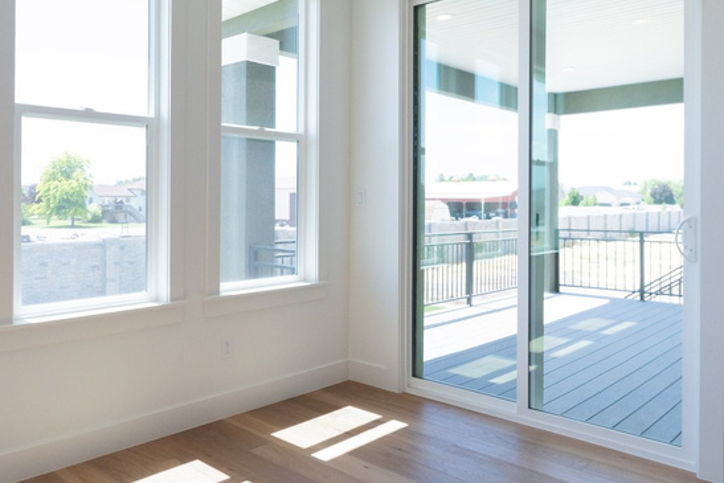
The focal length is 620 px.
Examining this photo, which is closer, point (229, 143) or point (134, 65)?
point (134, 65)

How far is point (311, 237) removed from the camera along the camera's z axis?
4.09m

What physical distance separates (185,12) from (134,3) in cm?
27

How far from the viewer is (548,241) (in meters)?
3.65

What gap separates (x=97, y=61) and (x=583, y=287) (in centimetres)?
277

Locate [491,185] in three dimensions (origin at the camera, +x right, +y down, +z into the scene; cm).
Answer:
(73, -34, 385)

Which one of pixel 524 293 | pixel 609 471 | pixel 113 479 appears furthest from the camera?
pixel 524 293

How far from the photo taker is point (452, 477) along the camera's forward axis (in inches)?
116

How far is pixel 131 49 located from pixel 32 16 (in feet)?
1.72

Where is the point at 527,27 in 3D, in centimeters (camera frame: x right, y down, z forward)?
(89, -121, 359)

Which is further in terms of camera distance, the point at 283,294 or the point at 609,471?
the point at 283,294

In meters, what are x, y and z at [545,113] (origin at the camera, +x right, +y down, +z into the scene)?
(0.98, -0.72, 3.60)

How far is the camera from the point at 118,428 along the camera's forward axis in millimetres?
2965

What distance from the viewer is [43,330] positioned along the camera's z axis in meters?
2.58

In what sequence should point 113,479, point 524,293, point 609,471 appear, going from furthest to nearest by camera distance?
point 524,293
point 609,471
point 113,479

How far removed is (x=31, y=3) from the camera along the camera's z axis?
2.55 m

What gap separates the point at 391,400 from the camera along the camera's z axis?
13.1ft

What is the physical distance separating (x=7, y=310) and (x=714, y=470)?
10.3 ft

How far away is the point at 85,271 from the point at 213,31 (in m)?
1.47

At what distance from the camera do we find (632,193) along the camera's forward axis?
11.0 ft

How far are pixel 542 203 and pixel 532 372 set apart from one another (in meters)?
0.93

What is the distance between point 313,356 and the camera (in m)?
4.13

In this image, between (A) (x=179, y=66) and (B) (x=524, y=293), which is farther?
(B) (x=524, y=293)
